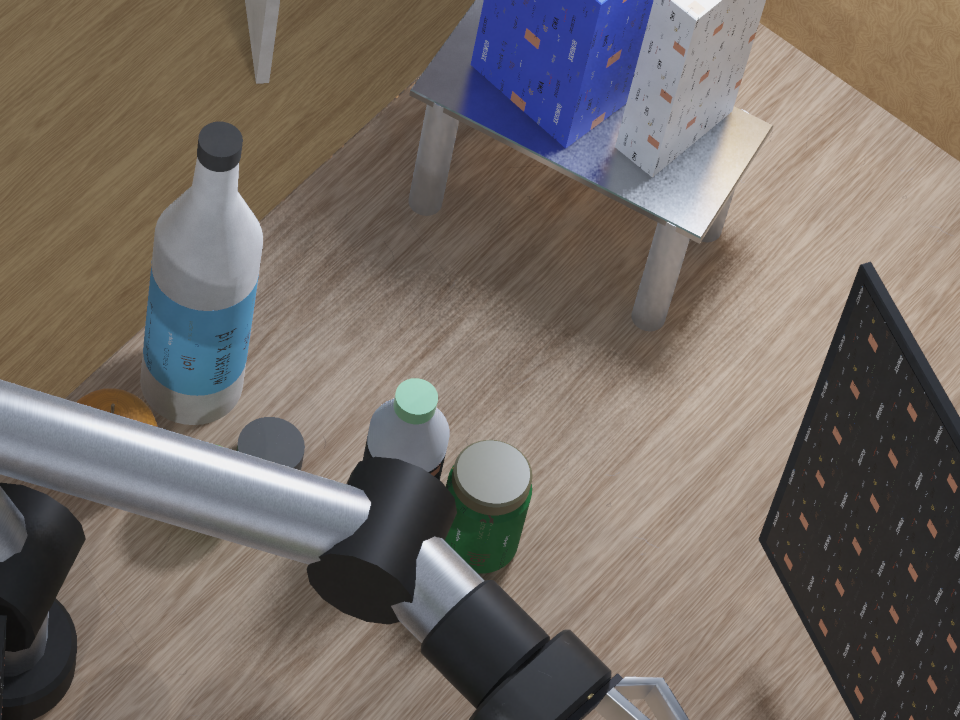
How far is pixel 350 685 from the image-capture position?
106.17 inches

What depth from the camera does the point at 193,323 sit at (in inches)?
105.86

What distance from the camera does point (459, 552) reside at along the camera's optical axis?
2737 millimetres

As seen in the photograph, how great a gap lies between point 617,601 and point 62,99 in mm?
1434

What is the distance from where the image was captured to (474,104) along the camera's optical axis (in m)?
2.820

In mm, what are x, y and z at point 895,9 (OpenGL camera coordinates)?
(322, 272, -2959)

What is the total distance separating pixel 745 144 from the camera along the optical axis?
2832 mm

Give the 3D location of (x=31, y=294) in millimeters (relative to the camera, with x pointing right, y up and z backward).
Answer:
(-456, 67, -3873)

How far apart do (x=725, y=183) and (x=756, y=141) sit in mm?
48

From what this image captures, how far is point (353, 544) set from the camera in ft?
8.321

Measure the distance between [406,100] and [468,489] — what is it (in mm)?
427

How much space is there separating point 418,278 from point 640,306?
0.559ft

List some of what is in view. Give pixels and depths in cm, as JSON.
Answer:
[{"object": "bottle", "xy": [202, 289], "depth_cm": 265.3}]

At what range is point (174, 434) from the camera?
2.511 meters

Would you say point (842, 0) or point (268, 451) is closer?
point (268, 451)

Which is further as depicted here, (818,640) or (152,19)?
(152,19)

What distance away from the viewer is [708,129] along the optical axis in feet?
9.289
